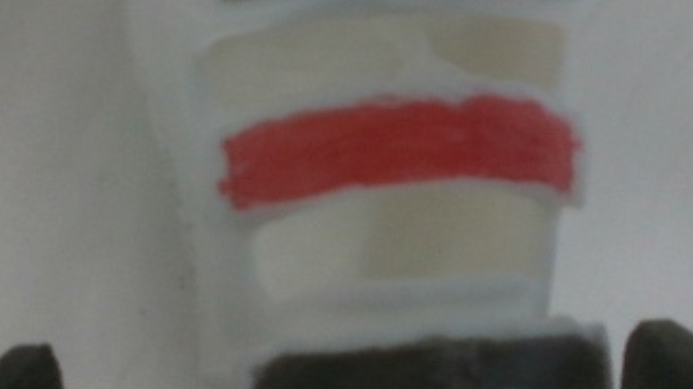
- direct distance the small white sneaker near column 375, row 103–the red strap near column 396, row 150: 0.2 inches
- range to the red strap near column 396, row 150: 4.1 inches
- the spot at pixel column 304, row 231 z-depth: 4.2 inches
- the small white sneaker near column 375, row 103 distance from viewpoint: 4.0 inches
- the spot at pixel column 439, row 13 z distance from camera: 4.1 inches
- the spot at pixel column 595, row 99 → the spot at pixel column 321, row 268 length: 2.2 inches
- d(the spot at pixel column 439, row 13, the spot at pixel column 35, row 163): 2.5 inches
